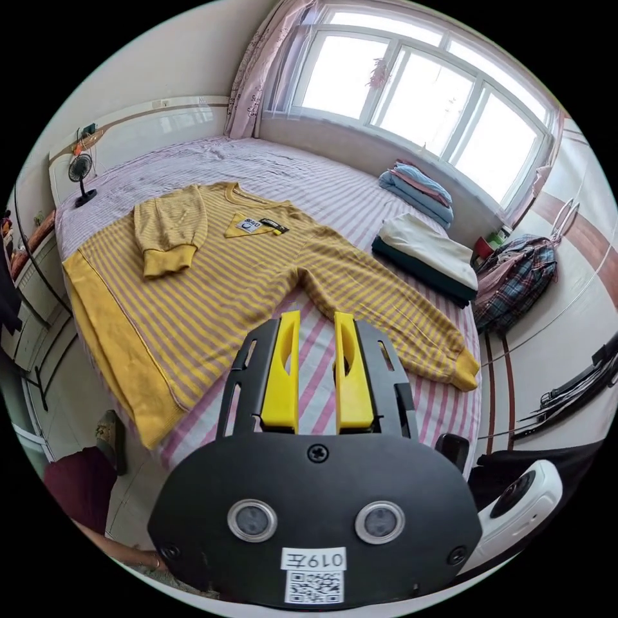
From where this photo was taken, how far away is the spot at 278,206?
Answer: 56.5 cm.
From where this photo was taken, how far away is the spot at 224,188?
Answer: 58.2 cm.
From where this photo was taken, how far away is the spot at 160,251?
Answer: 32.4 cm.
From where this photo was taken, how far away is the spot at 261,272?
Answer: 37.6 cm.
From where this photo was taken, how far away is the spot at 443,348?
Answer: 35.0 cm.
